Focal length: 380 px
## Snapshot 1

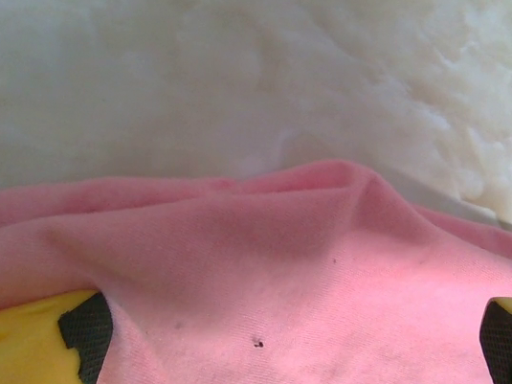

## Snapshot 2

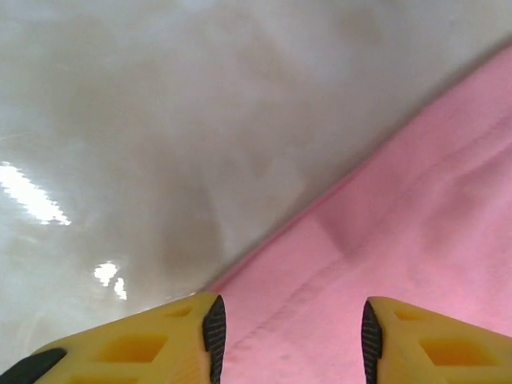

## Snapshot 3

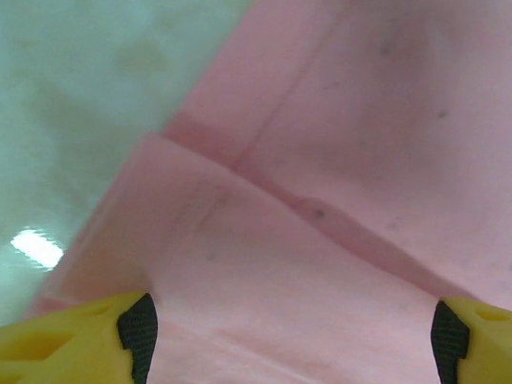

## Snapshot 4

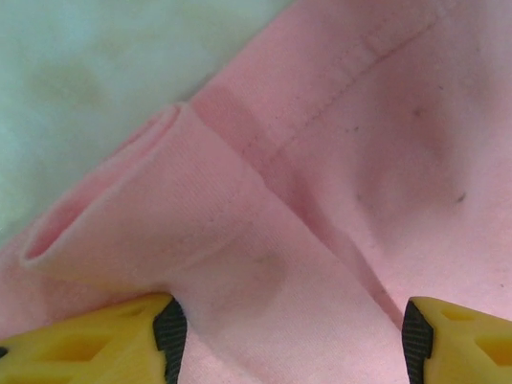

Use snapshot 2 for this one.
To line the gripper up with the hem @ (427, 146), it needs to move 1.5 in right.
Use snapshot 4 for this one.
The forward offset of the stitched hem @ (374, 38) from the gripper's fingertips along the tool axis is 1.3 in.
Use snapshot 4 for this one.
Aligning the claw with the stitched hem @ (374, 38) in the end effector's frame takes 0.8 in right and 2.4 in up.
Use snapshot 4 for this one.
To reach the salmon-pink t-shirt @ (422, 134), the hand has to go right.
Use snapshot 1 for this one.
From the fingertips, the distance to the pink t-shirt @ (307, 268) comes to 0.8 in.
